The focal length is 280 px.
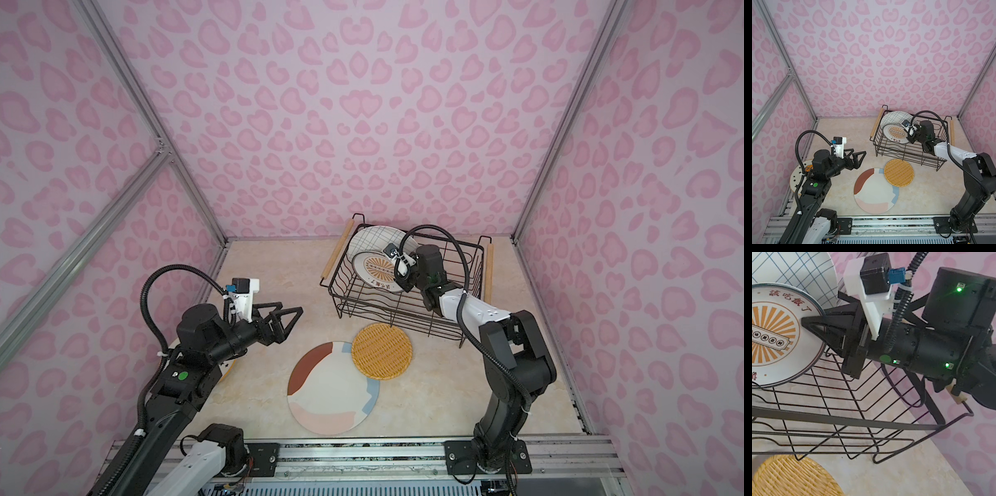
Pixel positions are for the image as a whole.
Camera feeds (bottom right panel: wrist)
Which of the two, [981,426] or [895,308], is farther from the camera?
[981,426]

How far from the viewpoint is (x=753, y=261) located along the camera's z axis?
1.128 feet

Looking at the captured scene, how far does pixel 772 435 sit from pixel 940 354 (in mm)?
273

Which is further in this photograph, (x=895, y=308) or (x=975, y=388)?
(x=975, y=388)

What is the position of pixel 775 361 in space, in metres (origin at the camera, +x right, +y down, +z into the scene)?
(-0.162, -0.018, 0.437)

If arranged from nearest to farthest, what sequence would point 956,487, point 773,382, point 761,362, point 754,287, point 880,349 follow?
point 754,287 → point 880,349 → point 761,362 → point 773,382 → point 956,487

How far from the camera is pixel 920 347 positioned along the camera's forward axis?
0.381 meters

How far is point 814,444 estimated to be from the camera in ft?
1.632

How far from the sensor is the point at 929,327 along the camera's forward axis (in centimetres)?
39.0

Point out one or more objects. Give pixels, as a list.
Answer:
- rectangular black wire dish rack [823,419]

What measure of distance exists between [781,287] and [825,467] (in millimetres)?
297

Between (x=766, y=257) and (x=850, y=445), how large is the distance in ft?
1.204

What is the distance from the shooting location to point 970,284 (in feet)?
1.161

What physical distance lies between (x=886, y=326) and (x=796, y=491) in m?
0.255

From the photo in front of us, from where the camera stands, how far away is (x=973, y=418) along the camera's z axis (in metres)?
0.841

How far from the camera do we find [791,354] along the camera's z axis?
442 mm

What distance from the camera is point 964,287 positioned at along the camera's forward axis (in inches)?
13.97

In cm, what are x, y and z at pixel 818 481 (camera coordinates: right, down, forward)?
(-8.8, 15.9, 43.7)
